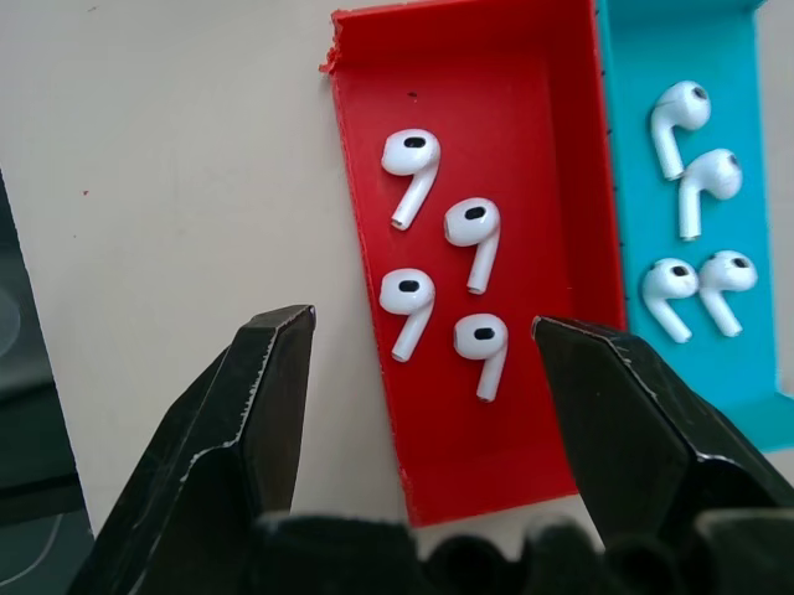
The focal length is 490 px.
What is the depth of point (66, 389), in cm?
16.4
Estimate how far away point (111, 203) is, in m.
0.159
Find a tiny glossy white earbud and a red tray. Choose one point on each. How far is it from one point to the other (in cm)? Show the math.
Tiny glossy white earbud: pixel (480, 334), depth ≈ 16.3 cm
Red tray: pixel (498, 74), depth ≈ 15.9 cm
Gap in the image plane ≈ 8.5 cm
Depth gap = 16.3 - 15.9 = 0.4 cm
Total distance = sqrt(gap in the image plane^2 + depth gap^2) = sqrt(8.5^2 + 0.4^2) = 8.5 cm
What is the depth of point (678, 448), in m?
0.061
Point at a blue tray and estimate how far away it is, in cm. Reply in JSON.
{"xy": [710, 37], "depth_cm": 16.2}
